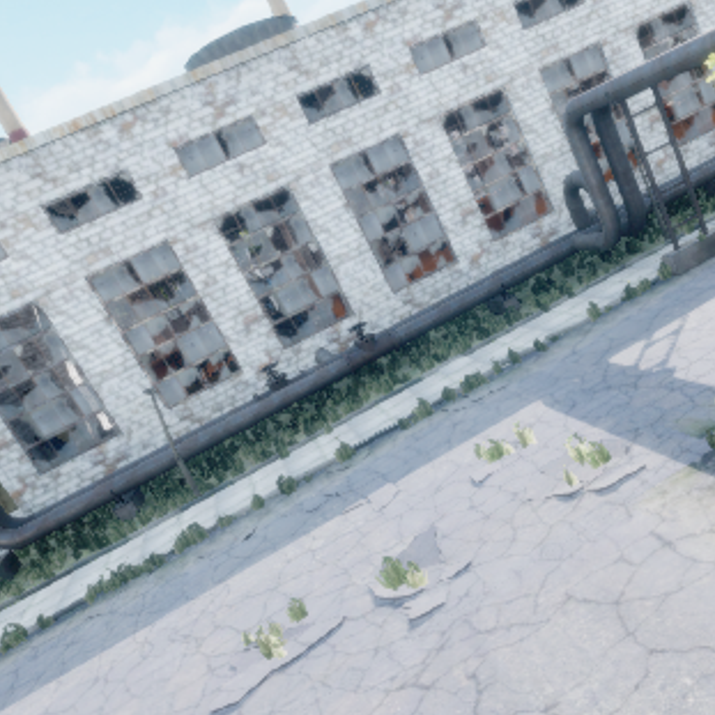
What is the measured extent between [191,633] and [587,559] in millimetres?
7426

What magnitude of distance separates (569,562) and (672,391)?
4.73m

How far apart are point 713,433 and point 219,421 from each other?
55.2 ft

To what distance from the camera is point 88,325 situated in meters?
26.4

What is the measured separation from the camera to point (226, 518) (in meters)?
17.8

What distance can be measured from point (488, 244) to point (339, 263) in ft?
19.2

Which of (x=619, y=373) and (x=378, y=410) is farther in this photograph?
(x=378, y=410)

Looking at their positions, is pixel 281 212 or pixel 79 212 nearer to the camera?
pixel 79 212

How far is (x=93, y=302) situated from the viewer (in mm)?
26356

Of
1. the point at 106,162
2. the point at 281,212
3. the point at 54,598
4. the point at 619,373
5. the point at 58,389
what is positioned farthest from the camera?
the point at 281,212

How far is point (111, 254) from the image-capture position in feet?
86.2

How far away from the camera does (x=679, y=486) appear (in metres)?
9.57

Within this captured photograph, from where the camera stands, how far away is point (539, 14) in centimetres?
4457

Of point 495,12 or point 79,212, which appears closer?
point 495,12

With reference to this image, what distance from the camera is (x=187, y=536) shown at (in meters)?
17.8

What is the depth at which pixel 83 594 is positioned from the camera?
18.3 meters

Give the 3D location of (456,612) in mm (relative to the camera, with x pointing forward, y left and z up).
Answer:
(9591, -1352, -3397)

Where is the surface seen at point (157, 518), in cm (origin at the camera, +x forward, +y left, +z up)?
(2117, 527, -443)

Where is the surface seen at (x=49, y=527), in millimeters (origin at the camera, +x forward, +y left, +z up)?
(22531, 8520, -4875)

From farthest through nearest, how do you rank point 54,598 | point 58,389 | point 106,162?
point 58,389 → point 106,162 → point 54,598

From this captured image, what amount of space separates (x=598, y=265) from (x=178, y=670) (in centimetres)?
1854

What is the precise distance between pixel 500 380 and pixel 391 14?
1572 cm

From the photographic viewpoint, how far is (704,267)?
1837cm
